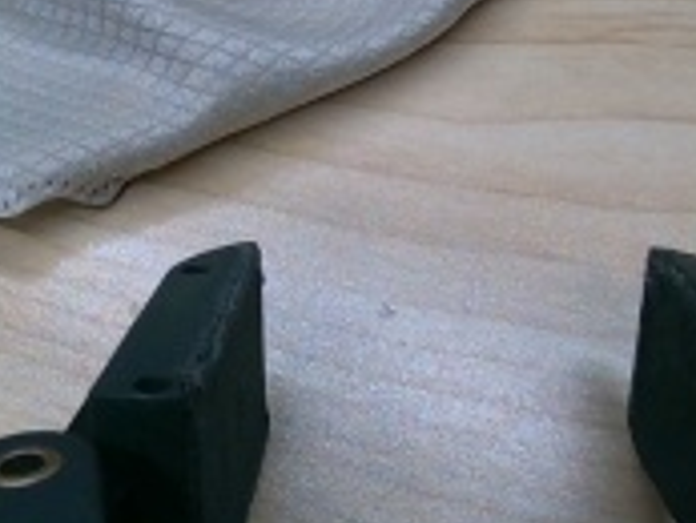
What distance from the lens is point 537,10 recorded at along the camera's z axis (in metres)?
0.145

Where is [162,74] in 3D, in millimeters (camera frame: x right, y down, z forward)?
(-29, -29, 139)

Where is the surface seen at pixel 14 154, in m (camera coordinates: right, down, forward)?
(-0.049, -0.016, 0.131)

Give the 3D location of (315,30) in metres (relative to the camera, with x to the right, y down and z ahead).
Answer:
(-0.005, -0.037, 0.142)

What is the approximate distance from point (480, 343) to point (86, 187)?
0.194 feet

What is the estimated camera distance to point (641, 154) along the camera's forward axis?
0.128m

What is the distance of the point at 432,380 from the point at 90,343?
0.044 m

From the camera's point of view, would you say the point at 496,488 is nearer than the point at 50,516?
No

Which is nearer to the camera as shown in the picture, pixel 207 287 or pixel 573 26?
pixel 207 287

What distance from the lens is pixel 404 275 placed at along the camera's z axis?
0.118 m

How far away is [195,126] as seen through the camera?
0.416ft

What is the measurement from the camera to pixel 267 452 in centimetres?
10.7

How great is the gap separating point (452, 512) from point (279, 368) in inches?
1.12

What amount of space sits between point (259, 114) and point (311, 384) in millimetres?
42

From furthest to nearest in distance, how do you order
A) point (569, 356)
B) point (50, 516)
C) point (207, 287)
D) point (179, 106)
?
point (179, 106)
point (569, 356)
point (207, 287)
point (50, 516)

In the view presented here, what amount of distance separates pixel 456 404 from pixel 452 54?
0.060 m

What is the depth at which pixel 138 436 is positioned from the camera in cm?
6.8

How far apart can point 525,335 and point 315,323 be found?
27 mm

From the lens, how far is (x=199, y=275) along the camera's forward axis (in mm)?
90

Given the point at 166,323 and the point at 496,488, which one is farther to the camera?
the point at 496,488

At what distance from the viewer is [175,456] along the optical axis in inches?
2.70

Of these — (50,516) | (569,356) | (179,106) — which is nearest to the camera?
(50,516)

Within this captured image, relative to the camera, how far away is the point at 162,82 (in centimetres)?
13.8
